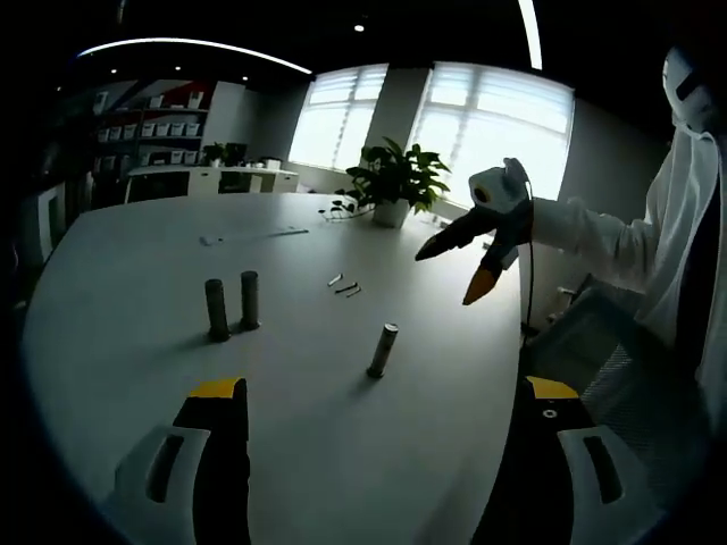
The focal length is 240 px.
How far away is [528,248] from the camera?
2.071 m

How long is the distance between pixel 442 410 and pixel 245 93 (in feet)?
20.123

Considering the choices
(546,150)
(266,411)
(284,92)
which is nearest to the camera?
(266,411)

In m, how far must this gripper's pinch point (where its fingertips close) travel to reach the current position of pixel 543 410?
0.078

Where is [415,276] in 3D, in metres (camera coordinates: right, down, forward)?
(0.082, -0.003, 0.531)

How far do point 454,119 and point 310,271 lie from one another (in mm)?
2736

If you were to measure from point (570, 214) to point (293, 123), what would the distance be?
186.57 inches

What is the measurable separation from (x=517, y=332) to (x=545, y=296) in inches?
85.64

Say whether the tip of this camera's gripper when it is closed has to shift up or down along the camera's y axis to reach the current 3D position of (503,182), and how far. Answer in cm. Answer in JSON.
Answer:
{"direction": "up", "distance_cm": 17.9}

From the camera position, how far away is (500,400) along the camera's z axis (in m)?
0.236

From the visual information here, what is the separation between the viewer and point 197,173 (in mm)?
1952

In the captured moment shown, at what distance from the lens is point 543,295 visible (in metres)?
2.048

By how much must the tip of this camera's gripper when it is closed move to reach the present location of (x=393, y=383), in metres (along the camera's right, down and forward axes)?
(0.012, 0.051, 0.118)

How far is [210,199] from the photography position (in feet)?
2.379

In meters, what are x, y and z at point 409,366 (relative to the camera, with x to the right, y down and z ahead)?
(0.036, 0.102, 0.265)

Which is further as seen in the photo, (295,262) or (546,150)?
(546,150)

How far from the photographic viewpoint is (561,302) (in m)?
1.741

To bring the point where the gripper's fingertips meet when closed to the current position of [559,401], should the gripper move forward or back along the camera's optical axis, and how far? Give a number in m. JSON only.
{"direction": "back", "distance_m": 0.045}

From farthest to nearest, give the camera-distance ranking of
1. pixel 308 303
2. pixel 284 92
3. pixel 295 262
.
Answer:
pixel 284 92 → pixel 295 262 → pixel 308 303

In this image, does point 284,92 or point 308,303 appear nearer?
point 308,303

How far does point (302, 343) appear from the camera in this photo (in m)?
0.252

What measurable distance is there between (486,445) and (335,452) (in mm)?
143

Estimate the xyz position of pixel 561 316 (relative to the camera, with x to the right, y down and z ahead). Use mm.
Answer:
(299, 63, 306)

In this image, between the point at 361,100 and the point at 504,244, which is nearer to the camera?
the point at 504,244

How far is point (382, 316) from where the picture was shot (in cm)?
34.9

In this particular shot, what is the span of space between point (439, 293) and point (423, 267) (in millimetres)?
139

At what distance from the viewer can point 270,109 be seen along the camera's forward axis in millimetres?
3897
